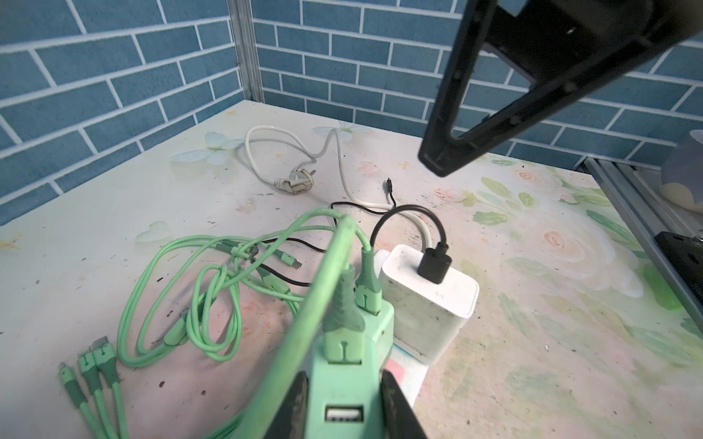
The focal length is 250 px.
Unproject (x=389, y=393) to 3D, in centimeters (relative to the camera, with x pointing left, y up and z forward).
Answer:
(-1.5, -4.5, 7.7)

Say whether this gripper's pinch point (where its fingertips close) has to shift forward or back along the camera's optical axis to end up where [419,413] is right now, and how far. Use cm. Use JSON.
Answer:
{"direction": "forward", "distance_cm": 8.1}

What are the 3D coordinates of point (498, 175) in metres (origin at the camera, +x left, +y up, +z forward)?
(-0.260, 0.100, 0.408)

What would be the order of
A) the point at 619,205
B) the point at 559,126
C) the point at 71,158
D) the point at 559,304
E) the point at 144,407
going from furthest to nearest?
the point at 559,126 > the point at 619,205 > the point at 71,158 > the point at 559,304 > the point at 144,407

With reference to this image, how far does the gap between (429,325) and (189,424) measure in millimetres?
169

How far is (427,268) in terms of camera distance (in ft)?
0.48

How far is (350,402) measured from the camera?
0.08 meters

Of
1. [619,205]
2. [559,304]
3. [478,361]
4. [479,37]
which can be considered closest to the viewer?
[479,37]

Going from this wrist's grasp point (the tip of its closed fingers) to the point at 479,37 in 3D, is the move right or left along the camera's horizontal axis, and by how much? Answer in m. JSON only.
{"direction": "right", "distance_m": 0.049}

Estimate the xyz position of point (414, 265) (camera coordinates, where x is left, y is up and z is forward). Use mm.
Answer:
(-46, -15, 157)

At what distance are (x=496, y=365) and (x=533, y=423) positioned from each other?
3.9 cm

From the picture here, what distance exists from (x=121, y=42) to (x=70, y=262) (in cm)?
30.7

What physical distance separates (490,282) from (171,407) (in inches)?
11.57

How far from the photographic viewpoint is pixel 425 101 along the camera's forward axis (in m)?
0.51

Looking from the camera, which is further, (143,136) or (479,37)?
(143,136)

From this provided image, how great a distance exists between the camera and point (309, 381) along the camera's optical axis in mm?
85

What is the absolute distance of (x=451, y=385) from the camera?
18.9 cm

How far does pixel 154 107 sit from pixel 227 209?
0.874 ft

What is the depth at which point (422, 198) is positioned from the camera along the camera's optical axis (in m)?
0.35

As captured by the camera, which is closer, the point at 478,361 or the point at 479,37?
the point at 479,37

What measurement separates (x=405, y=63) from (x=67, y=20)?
1.615 feet

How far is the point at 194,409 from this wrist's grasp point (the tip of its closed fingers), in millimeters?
138

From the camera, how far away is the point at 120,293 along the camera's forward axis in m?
0.22

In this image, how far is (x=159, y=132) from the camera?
1.427 ft

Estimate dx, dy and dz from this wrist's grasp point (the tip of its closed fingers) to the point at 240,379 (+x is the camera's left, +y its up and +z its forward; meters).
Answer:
(0.074, -0.045, 0.089)

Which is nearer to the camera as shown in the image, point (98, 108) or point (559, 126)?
point (98, 108)

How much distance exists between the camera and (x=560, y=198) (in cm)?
37.4
